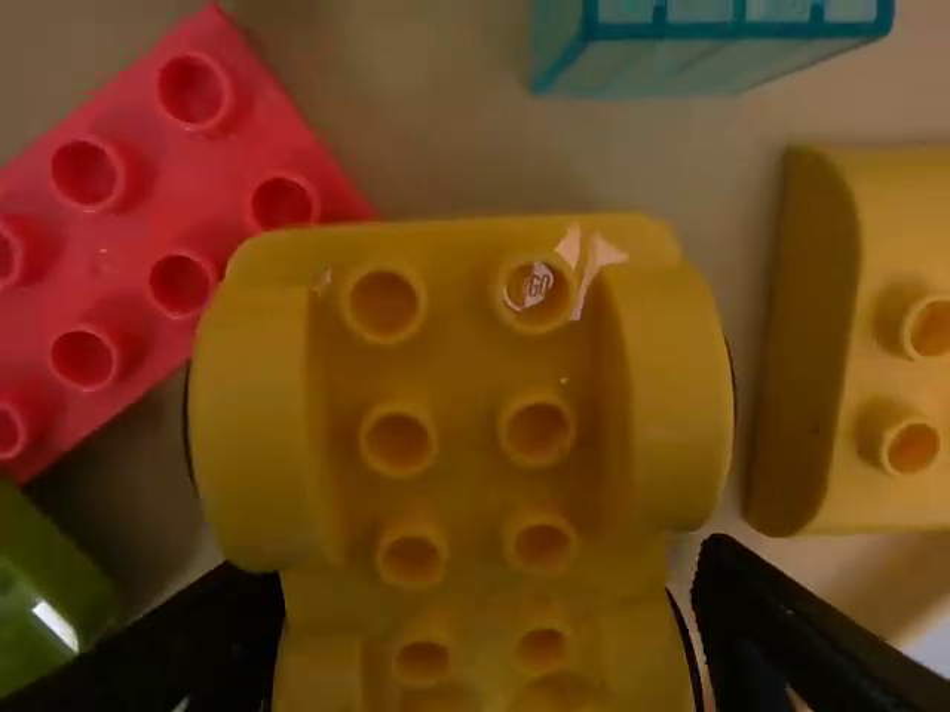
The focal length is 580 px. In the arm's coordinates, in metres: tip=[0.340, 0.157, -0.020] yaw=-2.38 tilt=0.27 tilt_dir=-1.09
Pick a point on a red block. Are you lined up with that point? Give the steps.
Red block: at (156, 229)
Spot straight below the gripper: (490, 571)
Error right in the image ≈ -0.043 m
Error up in the image ≈ 0.055 m
Image right, in the arm's axes = (cos(yaw), sin(yaw)) = (cos(-2.38), sin(-2.38)) = (-0.724, -0.690)
Image up, in the arm's axes = (-sin(yaw), cos(yaw)) = (0.690, -0.724)
Move = error right × image right + error up × image up = -0.043 × (-0.724, -0.690) + 0.055 × (0.690, -0.724) = (0.069, -0.010) m
New position = tip + move = (0.340, 0.157) + (0.069, -0.010) = (0.409, 0.147) m
Length of the move = √(0.069² + (-0.010)²) = 0.070 m
Lined up (within 0.02 m)? 0.070 ≥ 0.02, so no
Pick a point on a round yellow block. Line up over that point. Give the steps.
Round yellow block: at (876, 267)
Spot straight below the gripper: (490, 571)
Error right in the image ≈ 0.050 m
Error up in the image ≈ 0.049 m
Image right, in the arm's axes = (cos(yaw), sin(yaw)) = (cos(-2.38), sin(-2.38)) = (-0.724, -0.690)
Image up, in the arm's axes = (-sin(yaw), cos(yaw)) = (0.690, -0.724)
Move = error right × image right + error up × image up = 0.050 × (-0.724, -0.690) + 0.049 × (0.690, -0.724) = (-0.002, -0.070) m
New position = tip + move = (0.340, 0.157) + (-0.002, -0.070) = (0.338, 0.087) m
Length of the move = √((-0.002)² + (-0.070)²) = 0.070 m
Lined up to begin with (within 0.02 m)? 0.070 ≥ 0.02, so no
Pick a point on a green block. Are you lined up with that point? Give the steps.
Green block: at (45, 595)
Spot straight below the gripper: (490, 571)
Error right in the image ≈ -0.059 m
Error up in the image ≈ 0.009 m, ignoring height (the point only appears below the landing spot because of the viewpoint)
Image right, in the arm's axes = (cos(yaw), sin(yaw)) = (cos(-2.38), sin(-2.38)) = (-0.724, -0.690)
Image up, in the arm's axes = (-sin(yaw), cos(yaw)) = (0.690, -0.724)
Move = error right × image right + error up × image up = -0.059 × (-0.724, -0.690) + 0.009 × (0.690, -0.724) = (0.049, 0.034) m
New position = tip + move = (0.340, 0.157) + (0.049, 0.034) = (0.389, 0.191) m
Length of the move = √(0.049² + 0.034²) = 0.060 m
Lined up (within 0.02 m)? 0.060 ≥ 0.02, so no
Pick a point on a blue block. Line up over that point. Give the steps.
Blue block: at (713, 45)
Spot straight below the gripper: (490, 571)
Error right in the image ≈ 0.023 m
Error up in the image ≈ 0.073 m
Image right, in the arm's axes = (cos(yaw), sin(yaw)) = (cos(-2.38), sin(-2.38)) = (-0.724, -0.690)
Image up, in the arm's axes = (-sin(yaw), cos(yaw)) = (0.690, -0.724)
Move = error right × image right + error up × image up = 0.023 × (-0.724, -0.690) + 0.073 × (0.690, -0.724) = (0.034, -0.069) m
New position = tip + move = (0.340, 0.157) + (0.034, -0.069) = (0.374, 0.088) m
Length of the move = √(0.034² + (-0.069)²) = 0.077 m
Lined up to begin with (within 0.02 m)? 0.077 ≥ 0.02, so no
